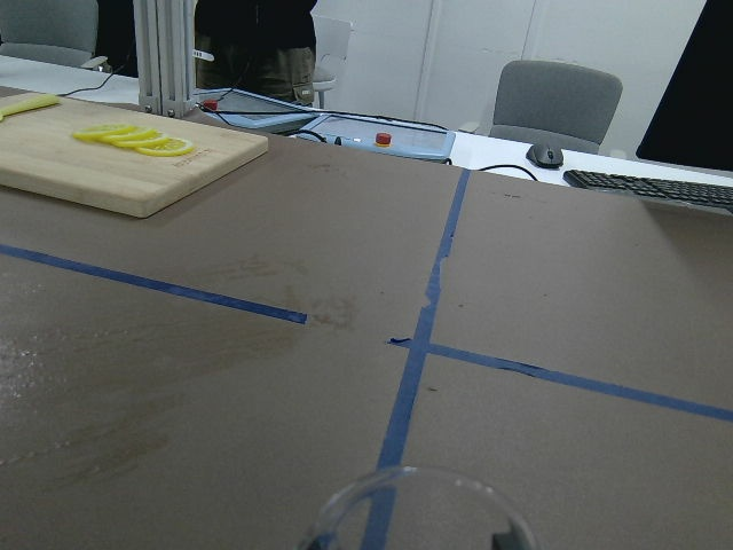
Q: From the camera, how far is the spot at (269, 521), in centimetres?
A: The camera is 20.4cm from the spot at (269, 521).
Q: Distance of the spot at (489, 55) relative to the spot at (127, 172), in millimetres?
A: About 2218mm apart.
